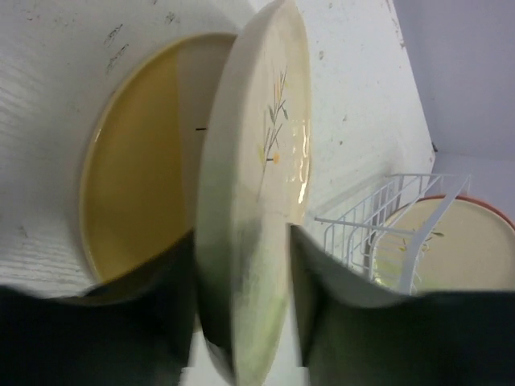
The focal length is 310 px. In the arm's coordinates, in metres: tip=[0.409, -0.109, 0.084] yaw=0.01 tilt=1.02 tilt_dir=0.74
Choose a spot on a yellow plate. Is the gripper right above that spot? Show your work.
Yellow plate: at (137, 193)
Where the gripper would land: (162, 219)
Error right in the image ≈ -0.015 m
Error up in the image ≈ 0.019 m
Image right, in the arm's axes = (cos(yaw), sin(yaw)) = (cos(0.01), sin(0.01)) = (1.000, 0.010)
Image up, in the arm's axes = (-sin(yaw), cos(yaw)) = (-0.010, 1.000)
Move = error right × image right + error up × image up = -0.015 × (1.000, 0.010) + 0.019 × (-0.010, 1.000) = (-0.015, 0.019) m
New position = tip + move = (0.409, -0.109) + (-0.015, 0.019) = (0.394, -0.090) m
Length of the move = √((-0.015)² + 0.019²) = 0.024 m
Lined up (within 0.02 m)? 0.024 ≥ 0.02, so no
